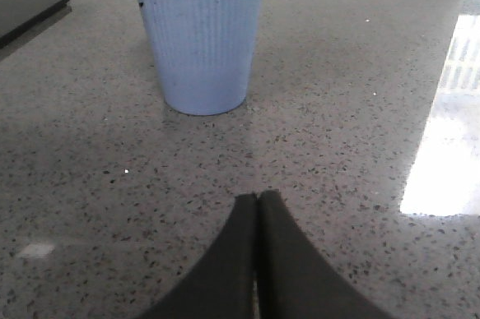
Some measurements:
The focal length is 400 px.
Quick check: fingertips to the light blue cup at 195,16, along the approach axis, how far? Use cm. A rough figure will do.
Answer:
12 cm
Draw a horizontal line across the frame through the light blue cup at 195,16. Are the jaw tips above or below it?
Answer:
below
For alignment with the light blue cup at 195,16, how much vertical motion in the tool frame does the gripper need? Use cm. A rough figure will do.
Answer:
up 4 cm
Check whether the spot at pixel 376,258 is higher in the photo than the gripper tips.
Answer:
no
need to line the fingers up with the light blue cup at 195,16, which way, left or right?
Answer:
left
